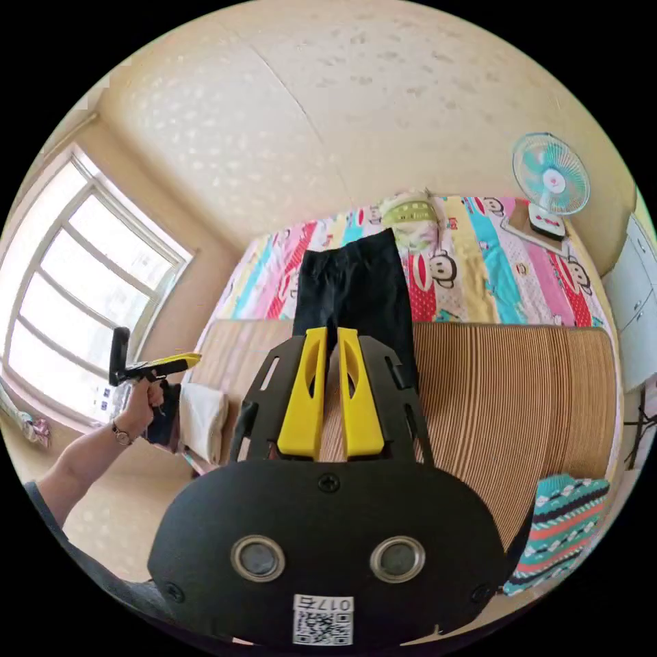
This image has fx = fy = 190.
Operator: Now find how far the point at [255, 199] is from the point at [480, 405]. (Unit: cm)
Robot: I'd say 162.1 cm.
Operator: Now find how far the point at [159, 341] is from the point at [422, 370]. (Unit: cm)
Robot: I'd say 179.1 cm.
Operator: Now find how far the point at [449, 306] is from the point at [453, 416]. (Unit: cm)
Robot: I'd say 32.9 cm.
Operator: So how far away from us is the point at [449, 306] in this picture (cm)?
Robot: Maybe 52.4 cm.
